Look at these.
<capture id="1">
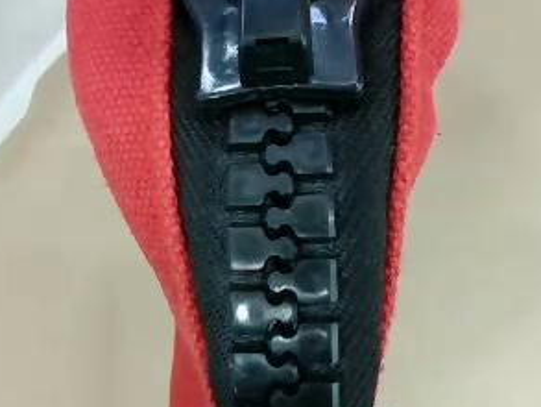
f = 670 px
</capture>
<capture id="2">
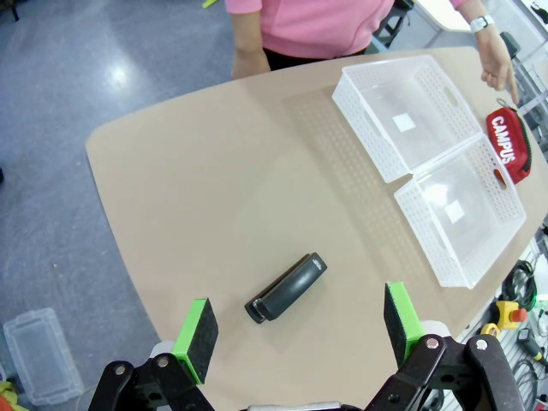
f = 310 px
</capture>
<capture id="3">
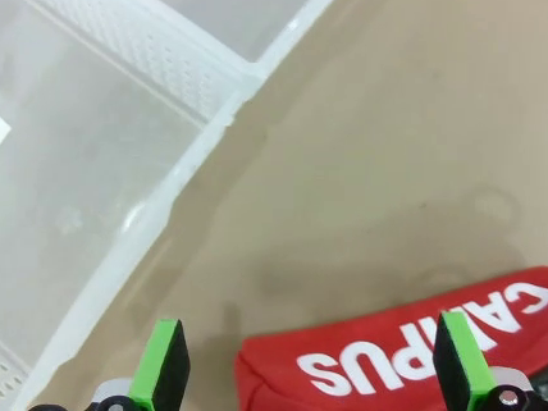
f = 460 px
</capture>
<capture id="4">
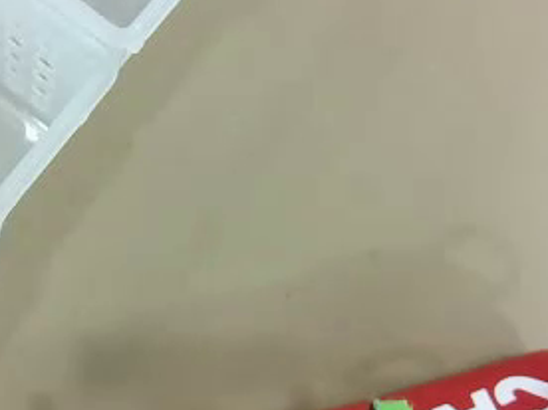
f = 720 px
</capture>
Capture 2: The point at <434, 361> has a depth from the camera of 8 centimeters.
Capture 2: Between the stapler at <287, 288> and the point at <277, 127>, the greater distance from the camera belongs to the point at <277, 127>.
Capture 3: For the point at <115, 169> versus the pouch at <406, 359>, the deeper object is the point at <115, 169>.
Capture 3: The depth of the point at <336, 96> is 28 centimeters.
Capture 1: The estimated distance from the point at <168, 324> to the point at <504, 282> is 22 centimeters.
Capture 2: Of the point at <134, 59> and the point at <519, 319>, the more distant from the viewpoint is the point at <134, 59>.
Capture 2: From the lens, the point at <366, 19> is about 60 centimeters away.
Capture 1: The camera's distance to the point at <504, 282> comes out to 43 centimeters.
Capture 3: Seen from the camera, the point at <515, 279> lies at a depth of 26 centimeters.
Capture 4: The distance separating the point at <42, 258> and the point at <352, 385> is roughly 13 centimeters.
